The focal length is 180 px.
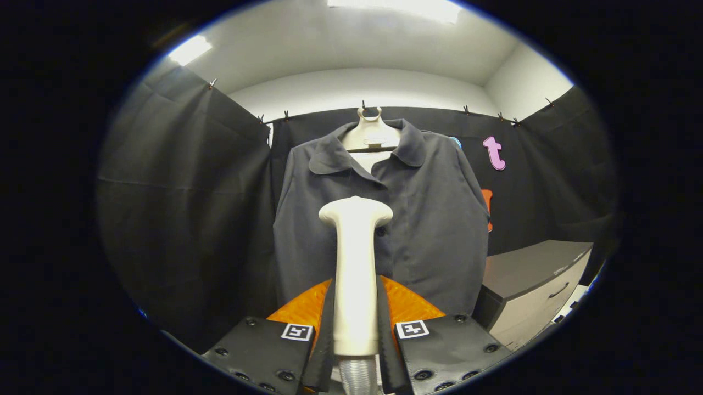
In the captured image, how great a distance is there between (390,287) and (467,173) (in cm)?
36.3

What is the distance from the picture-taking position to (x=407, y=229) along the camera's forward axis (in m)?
0.333

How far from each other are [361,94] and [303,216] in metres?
1.780

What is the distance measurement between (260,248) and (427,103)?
2074 millimetres

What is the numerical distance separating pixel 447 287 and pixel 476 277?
0.215ft

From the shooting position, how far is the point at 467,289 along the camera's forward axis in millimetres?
280

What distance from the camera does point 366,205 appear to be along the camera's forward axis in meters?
0.195

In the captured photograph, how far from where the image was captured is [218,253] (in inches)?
22.45

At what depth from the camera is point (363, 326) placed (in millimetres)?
83

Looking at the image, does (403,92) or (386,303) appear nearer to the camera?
(386,303)

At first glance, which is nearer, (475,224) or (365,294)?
(365,294)

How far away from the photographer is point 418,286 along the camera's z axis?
30.2cm

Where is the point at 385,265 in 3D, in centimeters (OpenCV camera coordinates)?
(5.4, 12.9, 31.3)

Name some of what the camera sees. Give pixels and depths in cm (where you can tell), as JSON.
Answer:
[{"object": "pale hanger", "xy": [370, 134]}, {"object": "ribbed grey hose", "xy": [357, 378]}, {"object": "garment steamer", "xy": [355, 263], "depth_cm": 13.2}, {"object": "black cloth wall", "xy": [186, 192]}, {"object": "dark grey shirt", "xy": [428, 219], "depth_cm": 33.5}]

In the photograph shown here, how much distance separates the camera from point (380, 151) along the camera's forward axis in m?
0.388

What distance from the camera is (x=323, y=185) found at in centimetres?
36.1

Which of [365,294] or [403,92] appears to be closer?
[365,294]

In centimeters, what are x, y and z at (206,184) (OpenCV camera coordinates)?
(-63.6, -10.0, 55.9)
